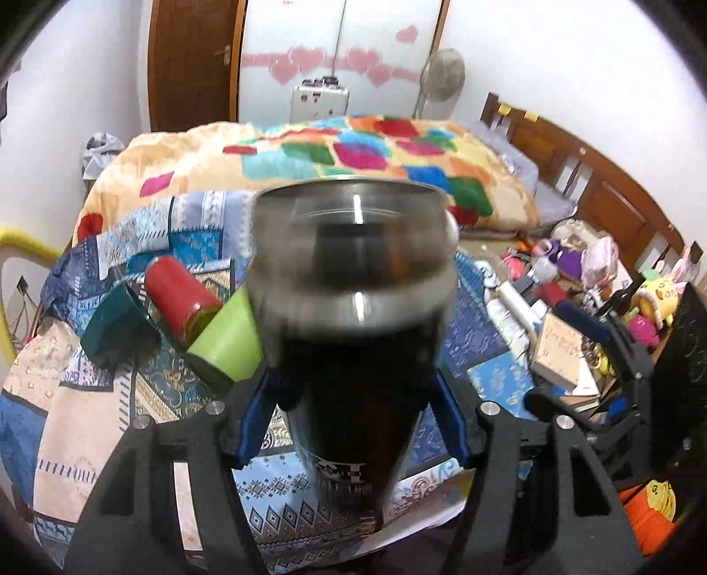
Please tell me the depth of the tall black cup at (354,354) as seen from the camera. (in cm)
7.3 cm or so.
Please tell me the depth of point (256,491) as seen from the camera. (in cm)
16.5 cm or so.
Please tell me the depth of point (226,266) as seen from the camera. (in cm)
34.7 cm or so.
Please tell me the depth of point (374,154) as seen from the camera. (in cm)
78.9 cm or so.
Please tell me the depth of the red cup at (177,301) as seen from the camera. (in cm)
22.6 cm or so.
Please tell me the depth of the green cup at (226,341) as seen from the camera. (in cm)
19.9 cm or so.
